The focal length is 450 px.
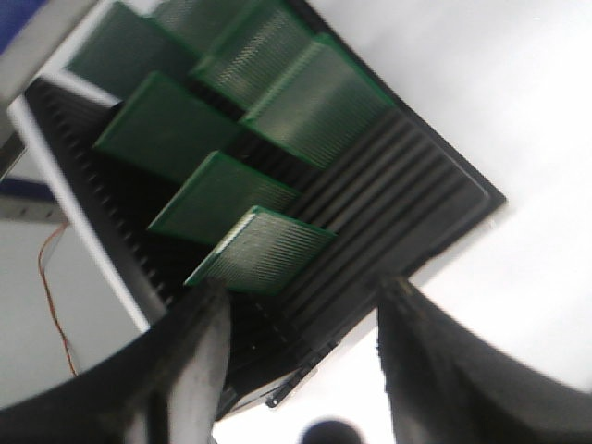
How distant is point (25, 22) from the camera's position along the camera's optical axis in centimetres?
40.3

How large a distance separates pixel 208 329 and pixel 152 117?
21.6 centimetres

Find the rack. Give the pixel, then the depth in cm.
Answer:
(398,204), 27.2 cm

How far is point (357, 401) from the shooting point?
11.61 inches

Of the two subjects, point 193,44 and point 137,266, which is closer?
point 137,266

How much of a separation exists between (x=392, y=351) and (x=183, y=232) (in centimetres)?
19.0

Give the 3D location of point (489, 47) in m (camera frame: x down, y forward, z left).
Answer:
(-0.101, 0.299, -0.126)

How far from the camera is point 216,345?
10.8 centimetres

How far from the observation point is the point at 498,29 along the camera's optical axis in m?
0.299

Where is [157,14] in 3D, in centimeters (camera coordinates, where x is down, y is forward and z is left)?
(-12.2, 29.8, 9.1)

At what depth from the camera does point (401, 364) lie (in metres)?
0.101

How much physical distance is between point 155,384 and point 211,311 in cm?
3.2

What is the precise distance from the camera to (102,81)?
12.57 inches

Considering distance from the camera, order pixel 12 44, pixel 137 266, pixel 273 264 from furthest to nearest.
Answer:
pixel 12 44 → pixel 273 264 → pixel 137 266

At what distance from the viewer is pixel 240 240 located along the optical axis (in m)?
0.243

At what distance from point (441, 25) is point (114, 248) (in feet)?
0.846

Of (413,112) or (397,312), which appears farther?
(413,112)

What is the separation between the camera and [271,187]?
278 mm
